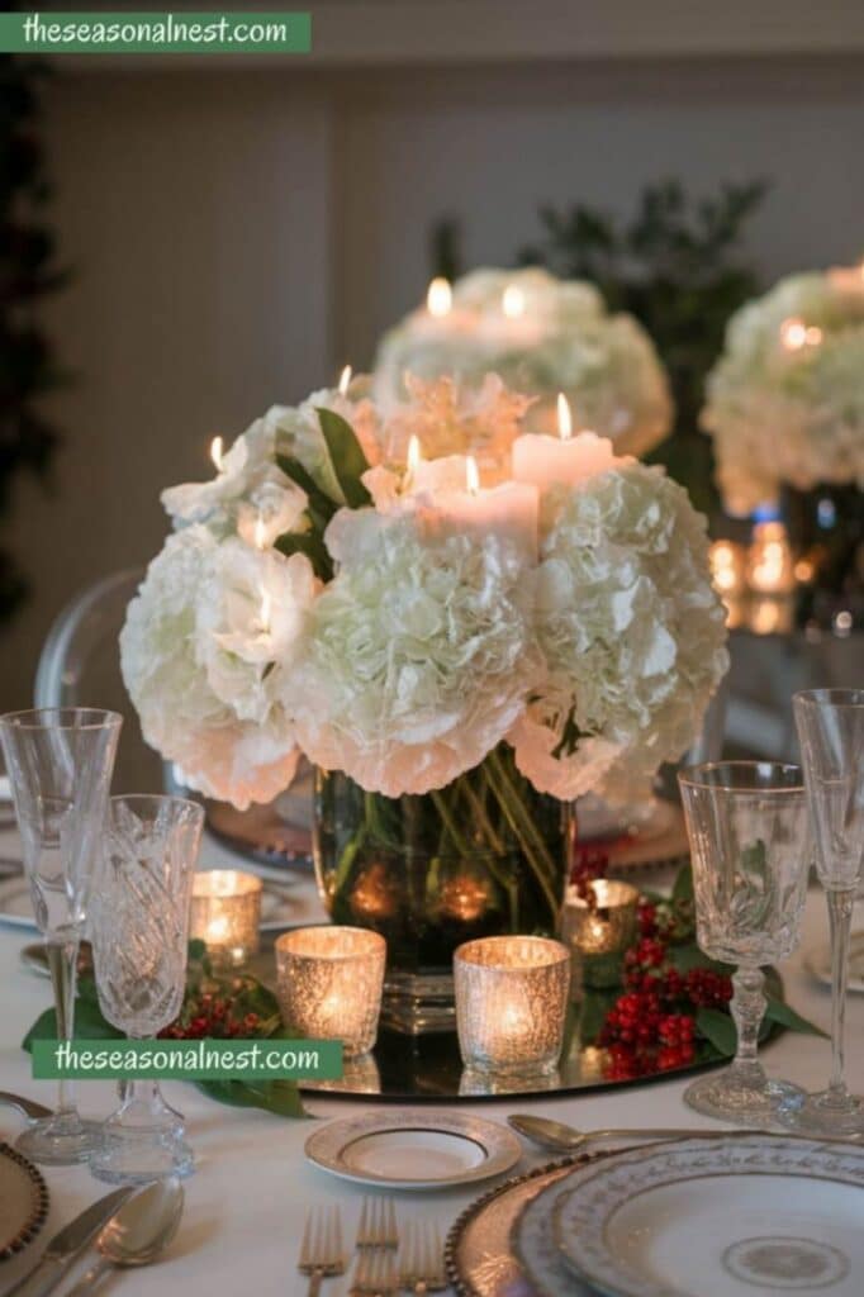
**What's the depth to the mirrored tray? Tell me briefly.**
Close to 1.66 meters.

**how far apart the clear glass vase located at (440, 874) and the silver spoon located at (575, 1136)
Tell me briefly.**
Close to 0.24 meters.

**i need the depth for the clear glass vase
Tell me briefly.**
Close to 1.74 meters.

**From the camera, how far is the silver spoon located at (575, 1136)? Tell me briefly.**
Depth: 1.55 meters.

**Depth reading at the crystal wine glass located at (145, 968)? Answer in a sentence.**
It's roughly 1.55 meters from the lens.

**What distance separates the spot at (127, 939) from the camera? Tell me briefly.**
1.56 meters or so.

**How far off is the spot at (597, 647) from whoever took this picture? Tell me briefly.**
Maybe 1.67 meters.

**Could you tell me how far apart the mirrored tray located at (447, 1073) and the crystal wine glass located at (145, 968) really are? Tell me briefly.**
Roughly 0.21 meters.

